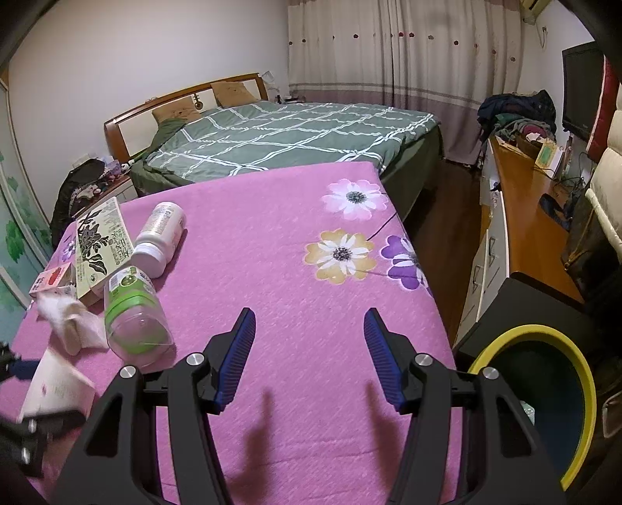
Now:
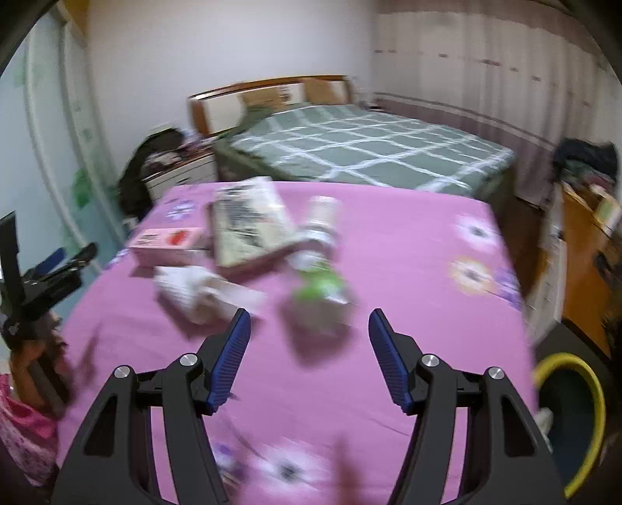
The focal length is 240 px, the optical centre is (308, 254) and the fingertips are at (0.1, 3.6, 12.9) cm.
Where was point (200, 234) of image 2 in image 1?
[70, 269]
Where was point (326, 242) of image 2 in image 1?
[148, 253]
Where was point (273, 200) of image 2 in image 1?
[117, 219]
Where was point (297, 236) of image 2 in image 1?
[132, 253]
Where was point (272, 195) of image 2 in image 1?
[118, 214]
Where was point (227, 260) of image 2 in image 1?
[84, 291]
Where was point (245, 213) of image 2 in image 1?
[95, 240]
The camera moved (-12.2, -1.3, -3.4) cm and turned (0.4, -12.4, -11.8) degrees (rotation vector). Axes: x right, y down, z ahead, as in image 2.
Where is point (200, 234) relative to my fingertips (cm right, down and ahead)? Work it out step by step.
Match in image 1: (70, 269)
Lens distortion: too large to triangulate
Depth by eye ≈ 29.3 cm
Right of the camera ≈ -14.3 cm
Down from the camera ≈ -2.6 cm
Offset = (right, down, depth) − fingertips = (-14.3, -2.6, 29.3) − (0.1, 3.6, 12.9) = (-14.4, -6.2, 16.4) cm
Between the fingers? no
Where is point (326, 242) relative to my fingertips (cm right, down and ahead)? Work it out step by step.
Match in image 1: (148, 253)
Lens distortion: too large to triangulate
Depth by eye ≈ 26.2 cm
Right of the camera = (x − centre x) × depth ÷ focal length = (326 − 308) × 26.2 ÷ 240 = 2.0 cm
Down from the camera = (y − centre y) × depth ÷ focal length = (242 − 254) × 26.2 ÷ 240 = -1.3 cm
Offset = (right, down, depth) − fingertips = (2.0, -1.3, 26.2) − (0.1, 3.6, 12.9) = (1.9, -4.9, 13.3) cm
Between the fingers? no
